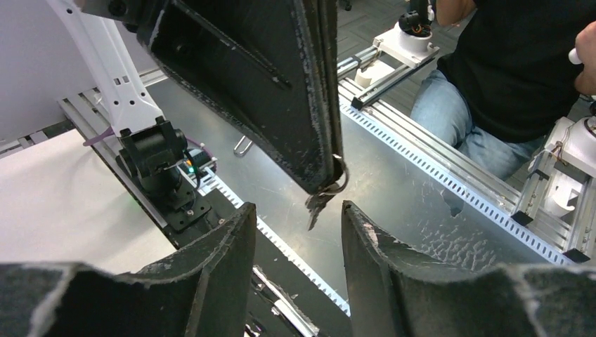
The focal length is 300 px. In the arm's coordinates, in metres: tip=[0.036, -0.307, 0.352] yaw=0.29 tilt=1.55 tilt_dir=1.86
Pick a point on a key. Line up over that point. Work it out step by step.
Key: at (317, 200)
Spot straight below the gripper: (298, 207)
Offset right in the picture ≈ 0.003 m
Offset up in the picture ≈ -0.017 m (measured parallel to the ground, though from here the point appears above the landing spot)
Picture right, in the arm's axes = (cos(yaw), sin(yaw)) = (cos(0.29), sin(0.29)) = (0.958, 0.286)
Picture up, in the arm's axes = (-sin(yaw), cos(yaw)) = (-0.286, 0.958)
Move = offset right × picture right + offset up × picture up = 0.003 × (0.958, 0.286) + (-0.017) × (-0.286, 0.958) = (0.008, -0.015) m
Goal = tip + move = (0.036, -0.307) + (0.008, -0.015) = (0.044, -0.322) m
Distance to move = √(0.008² + (-0.015)²) = 0.017 m
Lined up before moving (within 0.02 m)? 0.017 < 0.02, so yes
